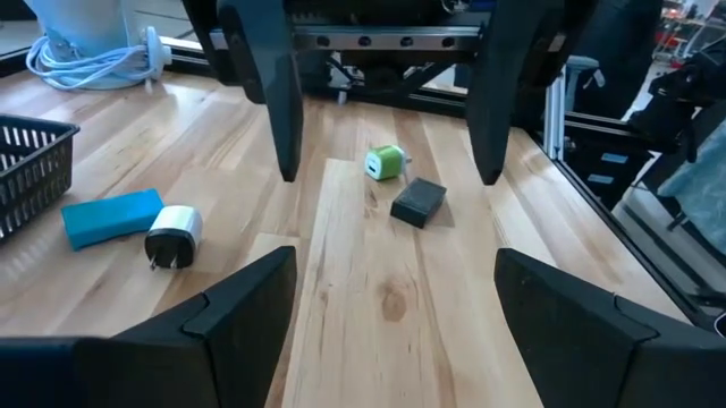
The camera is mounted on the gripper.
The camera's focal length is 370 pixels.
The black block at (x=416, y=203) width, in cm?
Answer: Around 4 cm, I'd say.
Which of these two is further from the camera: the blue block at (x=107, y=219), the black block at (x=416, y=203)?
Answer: The black block, by depth.
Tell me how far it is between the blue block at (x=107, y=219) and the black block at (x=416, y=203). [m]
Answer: I'd say 0.25 m.
